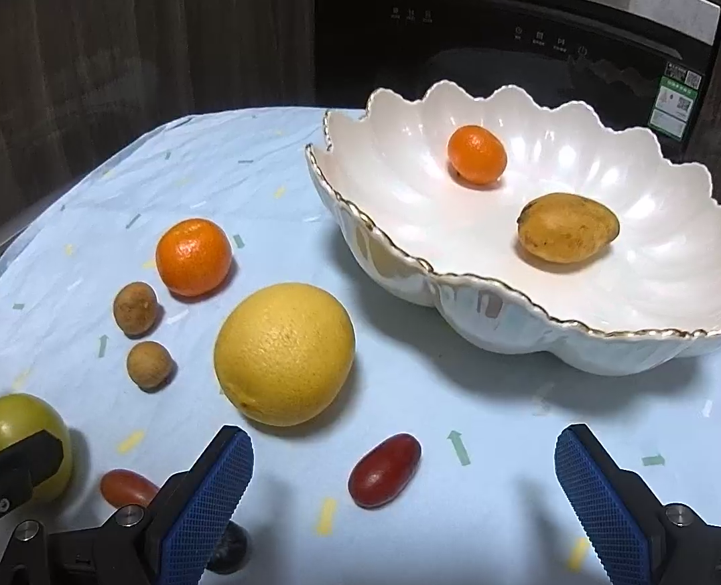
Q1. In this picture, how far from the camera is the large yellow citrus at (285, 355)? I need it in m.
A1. 0.139

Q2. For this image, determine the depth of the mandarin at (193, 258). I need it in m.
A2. 0.208

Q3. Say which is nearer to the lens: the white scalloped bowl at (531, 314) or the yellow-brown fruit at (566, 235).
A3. white scalloped bowl

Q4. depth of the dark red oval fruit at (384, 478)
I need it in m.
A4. 0.135

